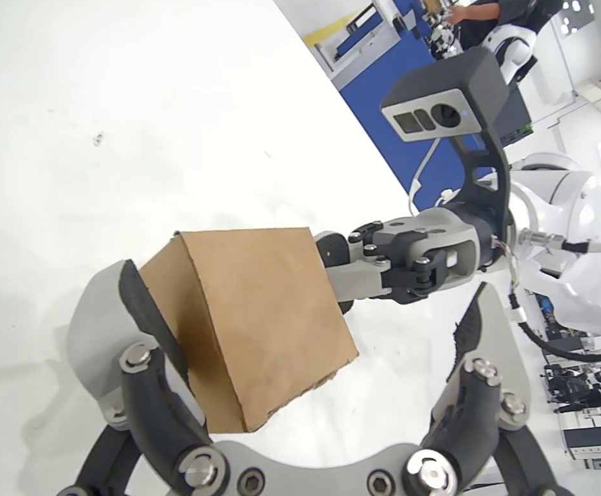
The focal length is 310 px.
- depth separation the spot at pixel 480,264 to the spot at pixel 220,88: 8.3 centimetres
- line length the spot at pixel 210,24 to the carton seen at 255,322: 35.1 centimetres
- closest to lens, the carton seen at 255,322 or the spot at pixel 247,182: the carton seen at 255,322
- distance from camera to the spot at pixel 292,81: 43.0 centimetres
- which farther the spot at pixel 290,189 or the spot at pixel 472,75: the spot at pixel 290,189
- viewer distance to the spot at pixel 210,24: 33.5 centimetres
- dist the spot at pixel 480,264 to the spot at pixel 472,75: 13.3 centimetres
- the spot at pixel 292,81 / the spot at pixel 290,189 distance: 19.4 centimetres
